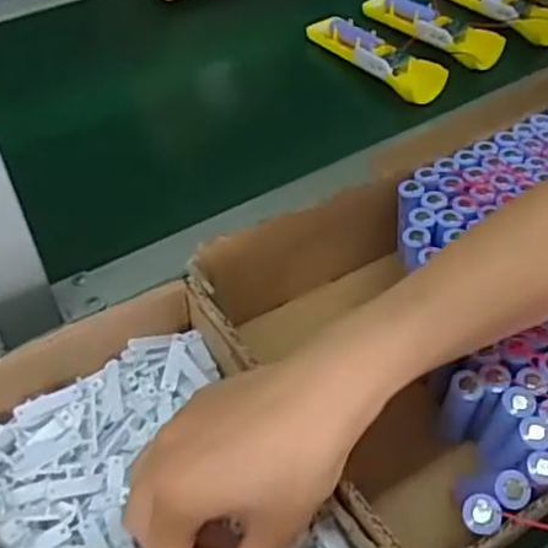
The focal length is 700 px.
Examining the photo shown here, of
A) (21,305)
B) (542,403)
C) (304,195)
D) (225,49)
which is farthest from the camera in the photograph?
(225,49)

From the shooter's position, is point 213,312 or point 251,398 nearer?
point 251,398

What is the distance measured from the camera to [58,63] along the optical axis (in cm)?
76.7

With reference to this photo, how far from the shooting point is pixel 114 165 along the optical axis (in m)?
0.835

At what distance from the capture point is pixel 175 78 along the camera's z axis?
2.642ft

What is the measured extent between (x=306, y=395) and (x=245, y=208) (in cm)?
28.1

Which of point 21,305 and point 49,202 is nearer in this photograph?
point 21,305

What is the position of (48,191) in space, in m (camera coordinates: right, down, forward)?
(-0.258, -0.096, 0.822)

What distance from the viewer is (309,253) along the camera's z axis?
481 millimetres

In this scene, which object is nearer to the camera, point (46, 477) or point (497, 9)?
point (46, 477)

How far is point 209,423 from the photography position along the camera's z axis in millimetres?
322

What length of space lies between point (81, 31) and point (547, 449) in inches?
24.86

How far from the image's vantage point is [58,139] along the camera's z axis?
2.650ft

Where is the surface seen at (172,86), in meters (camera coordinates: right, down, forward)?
(-0.116, -0.217, 0.809)

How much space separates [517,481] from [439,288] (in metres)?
0.104

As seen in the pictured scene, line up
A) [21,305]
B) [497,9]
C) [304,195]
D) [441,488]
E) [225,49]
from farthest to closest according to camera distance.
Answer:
[225,49] → [497,9] → [304,195] → [21,305] → [441,488]

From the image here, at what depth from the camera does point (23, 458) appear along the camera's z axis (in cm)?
40.0

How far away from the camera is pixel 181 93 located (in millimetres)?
814

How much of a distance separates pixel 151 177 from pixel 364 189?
428 millimetres

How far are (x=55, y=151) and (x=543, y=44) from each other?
0.548 m

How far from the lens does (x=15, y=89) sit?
2.525 ft

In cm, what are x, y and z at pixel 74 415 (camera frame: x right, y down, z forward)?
(-11.2, 7.9, 41.0)

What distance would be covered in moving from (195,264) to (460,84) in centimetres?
41.7
